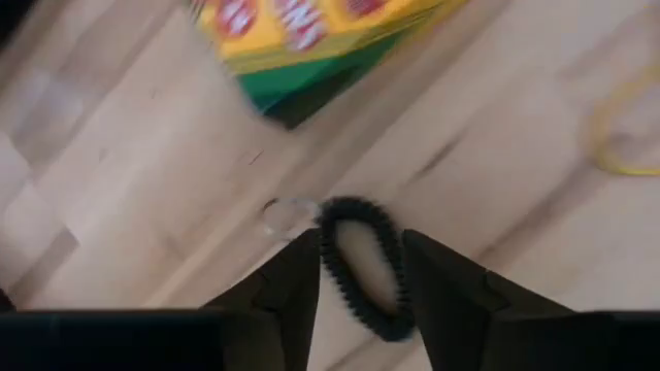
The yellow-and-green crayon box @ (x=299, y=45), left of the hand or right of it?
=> left
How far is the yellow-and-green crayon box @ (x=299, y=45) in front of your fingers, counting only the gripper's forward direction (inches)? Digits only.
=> 1.0
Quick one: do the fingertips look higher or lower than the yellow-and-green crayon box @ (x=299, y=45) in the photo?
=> Lower
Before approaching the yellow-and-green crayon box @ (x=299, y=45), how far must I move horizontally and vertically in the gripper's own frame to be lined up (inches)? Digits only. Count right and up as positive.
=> [-0.8, 2.4]
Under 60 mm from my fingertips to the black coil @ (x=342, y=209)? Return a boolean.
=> True
